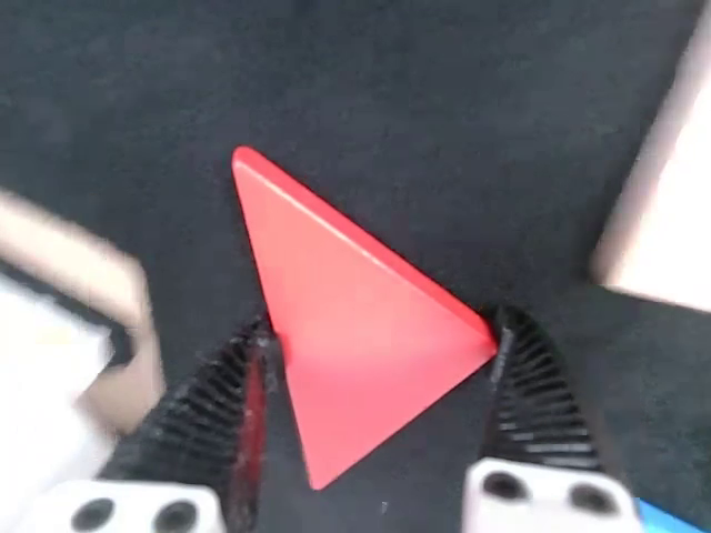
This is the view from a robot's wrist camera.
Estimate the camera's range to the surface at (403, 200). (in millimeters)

106 mm

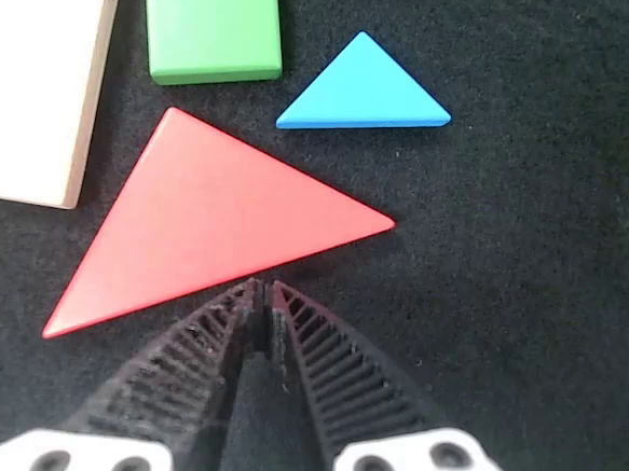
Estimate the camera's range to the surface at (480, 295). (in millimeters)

139 mm

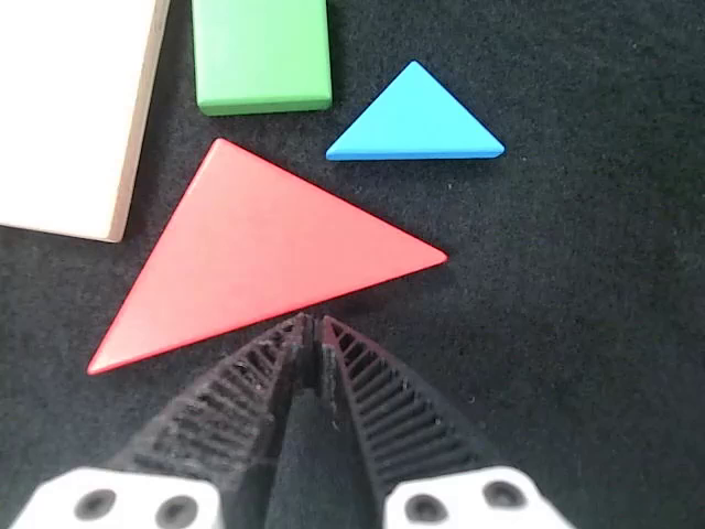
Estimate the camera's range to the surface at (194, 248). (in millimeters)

128 mm

